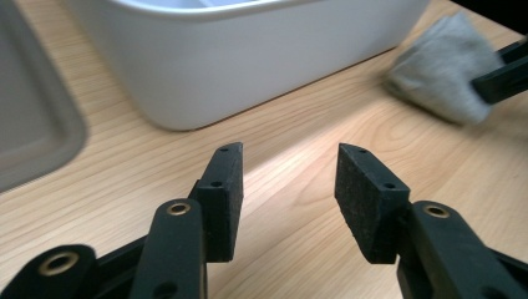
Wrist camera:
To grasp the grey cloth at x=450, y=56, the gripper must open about 7.8 cm.
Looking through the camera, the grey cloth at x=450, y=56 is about 20.1 cm away.
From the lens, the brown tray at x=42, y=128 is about 15.1 cm away.
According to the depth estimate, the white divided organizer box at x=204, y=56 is 12.8 cm from the camera.
